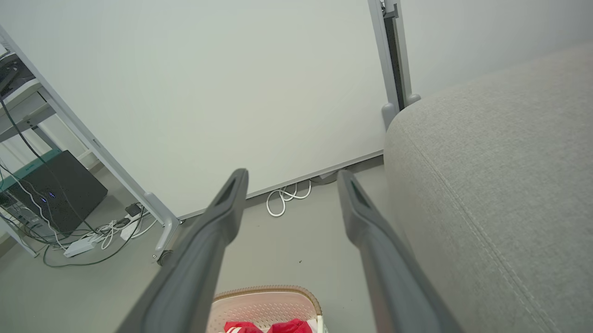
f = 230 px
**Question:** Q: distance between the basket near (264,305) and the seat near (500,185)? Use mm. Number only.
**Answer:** 473

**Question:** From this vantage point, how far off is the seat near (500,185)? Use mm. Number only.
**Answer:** 223

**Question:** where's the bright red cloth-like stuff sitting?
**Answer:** it's inside the basket at the bottom of the view.

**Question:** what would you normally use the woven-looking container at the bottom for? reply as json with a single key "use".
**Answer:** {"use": "holding or carrying things like laundry"}

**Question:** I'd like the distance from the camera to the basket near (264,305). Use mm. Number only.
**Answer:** 482

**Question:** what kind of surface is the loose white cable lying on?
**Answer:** a plain grey floor

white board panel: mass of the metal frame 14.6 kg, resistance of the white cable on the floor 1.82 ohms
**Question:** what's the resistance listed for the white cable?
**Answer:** 1.82 ohms

